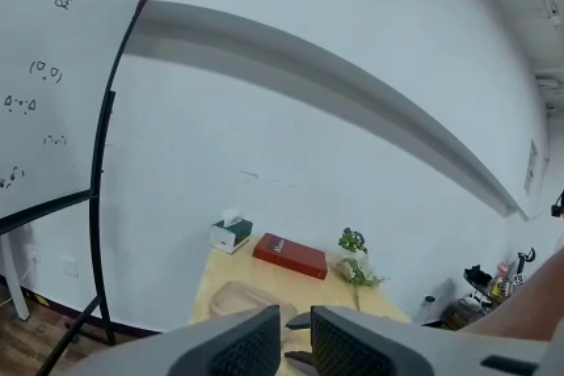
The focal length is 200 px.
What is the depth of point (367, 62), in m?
0.581
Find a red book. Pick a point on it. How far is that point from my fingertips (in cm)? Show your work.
Where the fingertips would meet: at (304, 304), depth ≈ 11.0 cm
Red book: at (278, 250), depth ≈ 65.2 cm
Forward = object depth − fingertip depth = 65.2 − 11.0 = 54.2 cm
Right of the fingertips ≈ -4.9 cm
Down from the fingertips ≈ 7.3 cm
Total distance = √(forward² + right² + down²) = √(54.2² + (-4.9)² + 7.3²) = 54.9 cm
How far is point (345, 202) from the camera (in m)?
0.891
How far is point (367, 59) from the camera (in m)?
0.578
